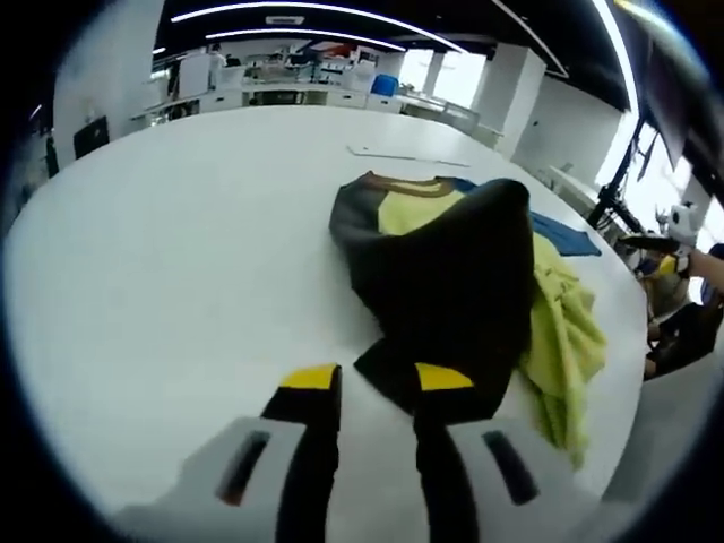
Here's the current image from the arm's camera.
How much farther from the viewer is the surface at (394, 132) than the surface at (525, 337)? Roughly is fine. 447 mm
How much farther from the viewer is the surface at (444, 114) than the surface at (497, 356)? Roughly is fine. 2202 mm
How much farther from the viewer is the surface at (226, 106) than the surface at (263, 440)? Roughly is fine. 1362 mm
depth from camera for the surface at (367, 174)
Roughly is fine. 307 mm
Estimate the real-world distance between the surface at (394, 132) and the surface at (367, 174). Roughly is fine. 369 mm
